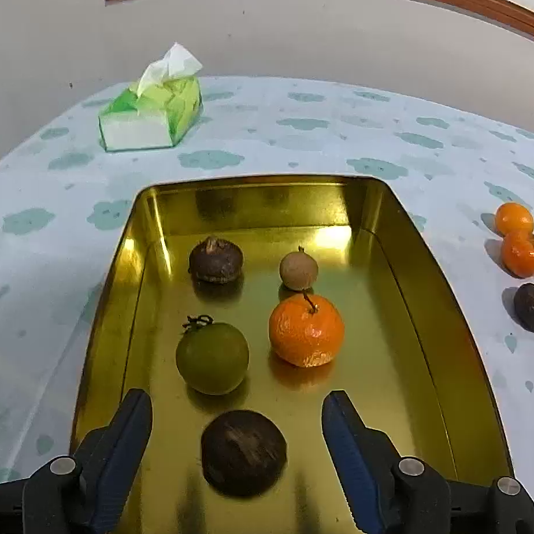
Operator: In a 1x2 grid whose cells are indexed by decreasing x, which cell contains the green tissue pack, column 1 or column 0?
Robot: column 1
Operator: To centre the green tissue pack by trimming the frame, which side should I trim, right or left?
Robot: right
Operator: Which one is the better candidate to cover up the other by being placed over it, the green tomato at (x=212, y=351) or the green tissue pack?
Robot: the green tissue pack
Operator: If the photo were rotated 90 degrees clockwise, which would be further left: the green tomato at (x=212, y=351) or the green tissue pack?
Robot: the green tomato
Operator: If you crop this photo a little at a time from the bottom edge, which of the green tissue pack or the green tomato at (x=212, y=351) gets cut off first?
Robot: the green tomato
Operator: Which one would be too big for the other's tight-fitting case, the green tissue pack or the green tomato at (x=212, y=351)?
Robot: the green tissue pack
